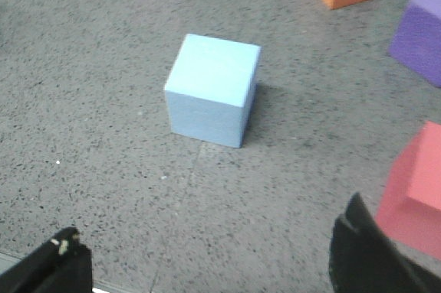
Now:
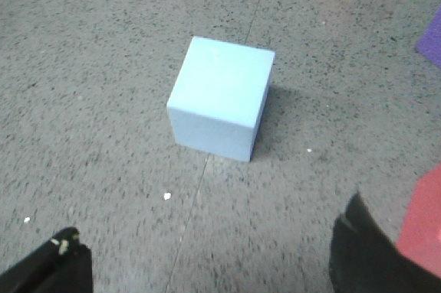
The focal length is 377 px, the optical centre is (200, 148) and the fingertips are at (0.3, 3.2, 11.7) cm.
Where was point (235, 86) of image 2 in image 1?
[225, 73]
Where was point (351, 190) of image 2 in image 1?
[333, 171]
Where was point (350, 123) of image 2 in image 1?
[331, 115]
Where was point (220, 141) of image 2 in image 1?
[212, 125]
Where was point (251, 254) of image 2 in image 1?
[241, 226]
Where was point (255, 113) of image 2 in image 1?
[243, 94]
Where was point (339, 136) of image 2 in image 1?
[321, 126]
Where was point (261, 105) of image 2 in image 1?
[249, 93]
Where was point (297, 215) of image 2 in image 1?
[284, 193]
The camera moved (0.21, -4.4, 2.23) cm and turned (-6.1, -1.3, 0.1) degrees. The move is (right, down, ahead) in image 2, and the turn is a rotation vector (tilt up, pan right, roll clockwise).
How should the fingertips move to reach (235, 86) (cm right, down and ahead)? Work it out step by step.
Same point in image 1: (225, 73)
Lens distortion: small
Without the rotation = (225, 73) rotated by (6.1, 1.3, -0.1) degrees = (234, 30)
Shift in y = 30 - 86 = -56 px
Pixels from centre = 30 - 148 = -118 px
Depth = (focal length · move down - pixels from centre · move ahead) / shift = (377 · (-4.4) - (-118) · 2.23) / (-56) = (-1658.8 - (-263.14)) / (-56) = -1395.66 / (-56) = 24.9 cm
Right of the camera = (x - centre x) · depth / focal length = (235 - 200) · 24.9 / 377 = 2.3 cm
Down from the camera = (y - centre y) · depth / focal length = (86 - 148) · 24.9 / 377 = -4.1 cm
From the fingertips = (right, down, depth) - fingertips = (2.3, -4.1, 24.9) - (0.3, 3.2, 11.7) = (2.0, -7.3, 13.2) cm
Between the fingers? no
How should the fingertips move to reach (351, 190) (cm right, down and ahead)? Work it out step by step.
Same point in image 1: (333, 171)
Lens distortion: small
Without the rotation = (333, 171) rotated by (6.1, 1.3, -0.1) degrees = (343, 131)
Shift in y = 131 - 190 = -59 px
Pixels from centre = 131 - 148 = -17 px
Depth = (focal length · move down - pixels from centre · move ahead) / shift = (377 · (-4.4) - (-17) · 2.23) / (-59) = (-1658.8 - (-37.91)) / (-59) = -1620.89 / (-59) = 27.5 cm
Right of the camera = (x - centre x) · depth / focal length = (351 - 200) · 27.5 / 377 = 11.0 cm
Down from the camera = (y - centre y) · depth / focal length = (190 - 148) · 27.5 / 377 = 3.1 cm
From the fingertips = (right, down, depth) - fingertips = (11.0, 3.1, 27.5) - (0.3, 3.2, 11.7) = (10.7, -0.1, 15.8) cm
Between the fingers? no
